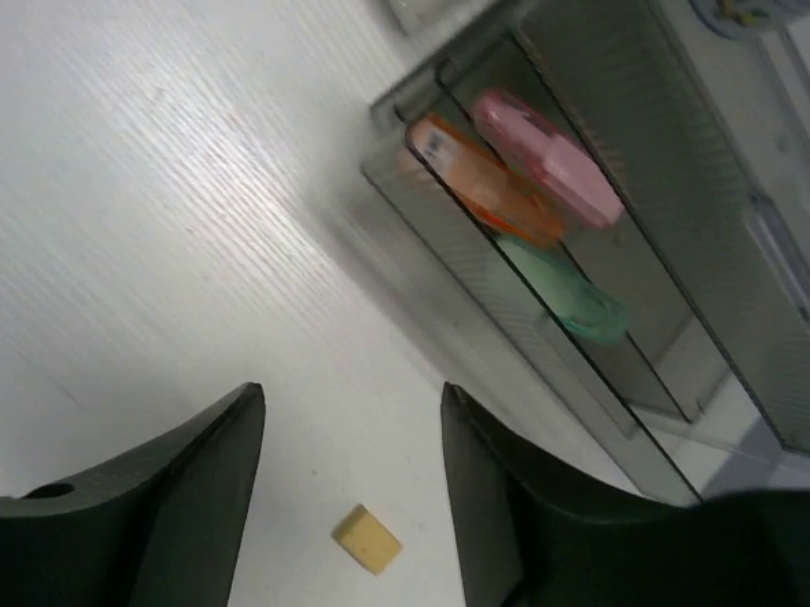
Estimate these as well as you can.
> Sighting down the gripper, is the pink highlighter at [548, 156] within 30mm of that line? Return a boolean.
False
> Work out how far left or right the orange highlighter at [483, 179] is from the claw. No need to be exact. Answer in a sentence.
The arm's lateral step to align the jaws with the orange highlighter at [483, 179] is 51mm to the right.
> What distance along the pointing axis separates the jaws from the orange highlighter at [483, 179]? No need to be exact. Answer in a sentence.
Counting only the direction the gripper points, the orange highlighter at [483, 179] is ahead of the jaw tips by 109mm.
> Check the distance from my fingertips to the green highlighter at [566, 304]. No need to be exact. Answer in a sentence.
The Euclidean distance from the gripper fingertips to the green highlighter at [566, 304] is 139mm.
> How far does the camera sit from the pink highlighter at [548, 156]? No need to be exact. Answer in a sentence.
Along the camera's viewing axis, the pink highlighter at [548, 156] is 232mm out.
